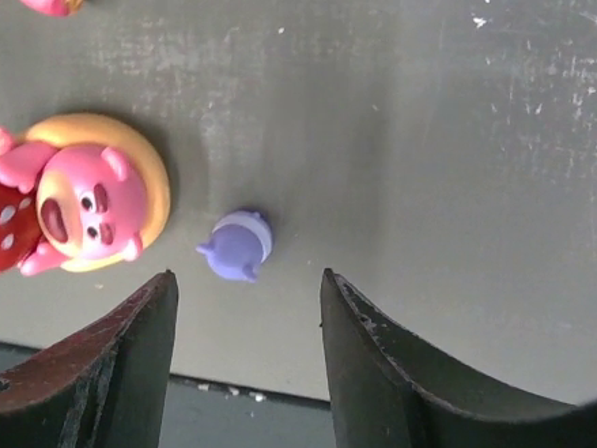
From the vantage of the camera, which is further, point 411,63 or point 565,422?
point 411,63

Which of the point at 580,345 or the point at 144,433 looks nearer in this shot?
the point at 144,433

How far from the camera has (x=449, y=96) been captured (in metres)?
0.15

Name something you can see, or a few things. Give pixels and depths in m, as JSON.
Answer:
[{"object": "strawberry disc", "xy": [86, 207], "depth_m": 0.153}]

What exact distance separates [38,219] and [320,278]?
9.3 cm

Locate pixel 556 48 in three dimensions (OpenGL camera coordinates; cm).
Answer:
(6.9, 4.7, -14.5)

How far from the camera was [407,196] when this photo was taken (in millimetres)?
168

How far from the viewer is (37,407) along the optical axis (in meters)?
0.06

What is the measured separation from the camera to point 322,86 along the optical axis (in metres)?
0.16

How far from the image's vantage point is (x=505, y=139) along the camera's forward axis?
15.7 cm

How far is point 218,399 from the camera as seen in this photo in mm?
213

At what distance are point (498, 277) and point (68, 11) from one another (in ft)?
0.51

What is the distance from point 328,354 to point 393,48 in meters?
0.09

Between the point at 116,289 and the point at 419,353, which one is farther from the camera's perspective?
the point at 116,289

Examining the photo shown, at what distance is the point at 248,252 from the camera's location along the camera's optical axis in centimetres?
16.5

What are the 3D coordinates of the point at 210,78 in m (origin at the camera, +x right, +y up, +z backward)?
(-0.028, 0.046, -0.167)

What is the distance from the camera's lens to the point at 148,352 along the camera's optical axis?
0.344 feet

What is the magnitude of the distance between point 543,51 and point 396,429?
0.384 feet
